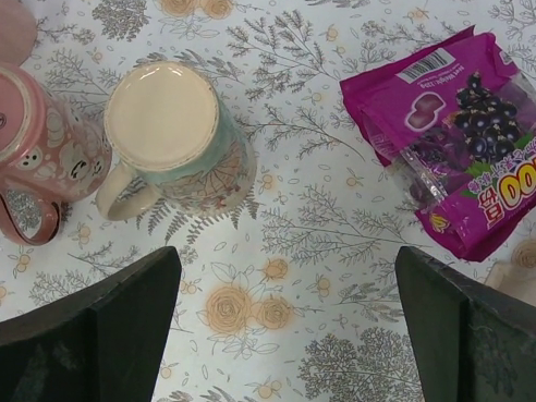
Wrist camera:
Swiping the mug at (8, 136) toward the gripper: left or right, from the camera's view? -> right
Once the photo is flipped left to right, which side of the frame holds the mug, left or right? -> right
